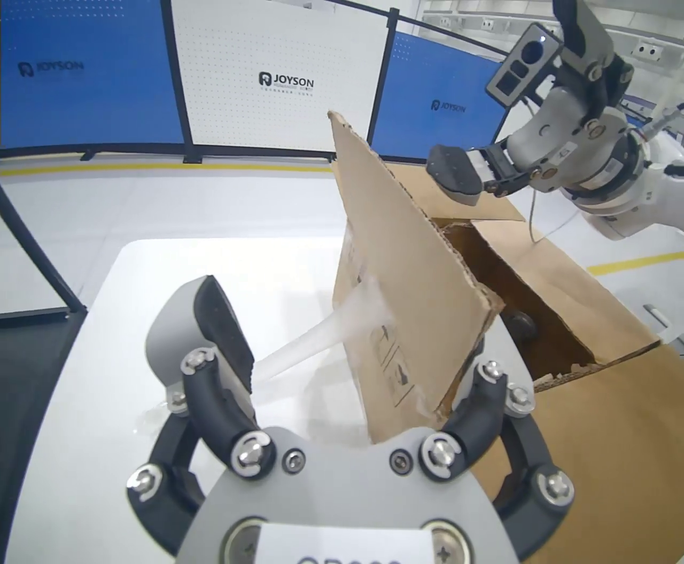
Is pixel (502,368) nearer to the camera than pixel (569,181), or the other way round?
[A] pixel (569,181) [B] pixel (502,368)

[B]

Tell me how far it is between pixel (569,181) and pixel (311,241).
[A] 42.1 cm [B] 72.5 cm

[A]

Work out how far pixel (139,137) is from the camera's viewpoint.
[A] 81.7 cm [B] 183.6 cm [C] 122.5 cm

[B]

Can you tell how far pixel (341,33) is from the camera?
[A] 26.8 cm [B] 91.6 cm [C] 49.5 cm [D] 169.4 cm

[D]

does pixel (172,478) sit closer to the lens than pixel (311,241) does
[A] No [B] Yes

[B]

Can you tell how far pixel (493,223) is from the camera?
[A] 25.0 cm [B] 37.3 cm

[B]

